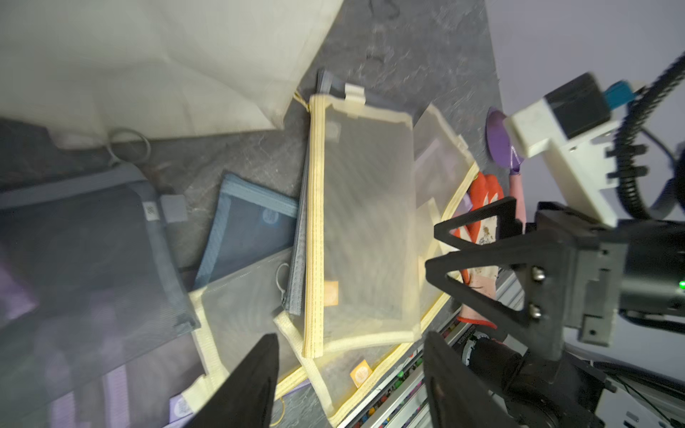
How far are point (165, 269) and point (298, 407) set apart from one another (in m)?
0.183

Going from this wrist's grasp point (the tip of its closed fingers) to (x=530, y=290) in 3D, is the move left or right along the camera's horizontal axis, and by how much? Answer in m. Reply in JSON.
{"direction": "right", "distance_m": 0.097}

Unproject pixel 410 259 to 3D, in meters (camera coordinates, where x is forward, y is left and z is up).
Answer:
(0.277, -0.075, -0.052)

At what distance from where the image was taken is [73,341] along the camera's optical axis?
6.41 inches

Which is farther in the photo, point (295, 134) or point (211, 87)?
point (295, 134)

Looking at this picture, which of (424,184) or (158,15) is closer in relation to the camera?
(158,15)

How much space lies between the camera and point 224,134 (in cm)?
21.0

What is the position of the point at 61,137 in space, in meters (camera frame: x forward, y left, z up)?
(0.160, 0.189, 0.046)

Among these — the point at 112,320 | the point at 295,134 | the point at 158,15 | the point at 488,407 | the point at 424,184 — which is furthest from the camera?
the point at 424,184

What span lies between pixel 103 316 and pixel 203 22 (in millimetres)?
194

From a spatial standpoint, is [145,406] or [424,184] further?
[424,184]

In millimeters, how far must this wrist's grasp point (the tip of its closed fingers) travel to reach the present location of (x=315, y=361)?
154

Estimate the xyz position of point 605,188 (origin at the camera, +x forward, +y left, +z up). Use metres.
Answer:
(0.152, -0.165, 0.013)

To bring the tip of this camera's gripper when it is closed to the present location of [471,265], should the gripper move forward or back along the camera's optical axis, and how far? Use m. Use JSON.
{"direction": "forward", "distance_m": 0.046}

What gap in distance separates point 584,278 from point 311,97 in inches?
9.25

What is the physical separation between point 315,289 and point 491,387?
0.285 metres

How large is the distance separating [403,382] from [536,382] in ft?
0.489

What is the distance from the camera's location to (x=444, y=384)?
0.250 feet

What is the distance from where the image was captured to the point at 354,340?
228 millimetres

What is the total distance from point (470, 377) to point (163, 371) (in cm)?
22.7

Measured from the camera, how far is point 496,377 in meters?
0.313

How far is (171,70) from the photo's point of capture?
0.514 feet

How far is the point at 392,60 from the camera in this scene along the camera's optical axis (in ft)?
0.990

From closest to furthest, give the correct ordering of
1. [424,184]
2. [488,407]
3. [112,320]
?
[488,407]
[112,320]
[424,184]

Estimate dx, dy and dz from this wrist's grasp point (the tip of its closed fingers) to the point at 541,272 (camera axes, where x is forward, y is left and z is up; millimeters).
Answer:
(28, -100, 21)

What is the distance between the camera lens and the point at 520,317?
0.431 ft

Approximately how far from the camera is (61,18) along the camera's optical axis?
0.361 ft
